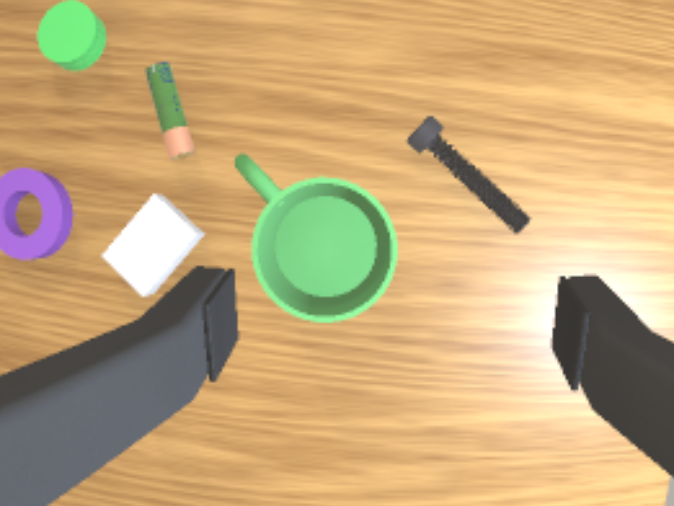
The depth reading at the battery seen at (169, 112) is 39 centimeters.
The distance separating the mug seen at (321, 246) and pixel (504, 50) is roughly 19 centimeters.
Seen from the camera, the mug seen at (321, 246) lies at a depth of 41 centimeters.
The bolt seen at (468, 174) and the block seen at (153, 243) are 21 centimeters apart.
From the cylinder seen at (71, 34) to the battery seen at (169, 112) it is 9 centimeters.
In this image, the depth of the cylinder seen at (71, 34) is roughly 39 centimeters.
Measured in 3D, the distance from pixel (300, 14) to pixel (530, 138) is 19 centimeters.
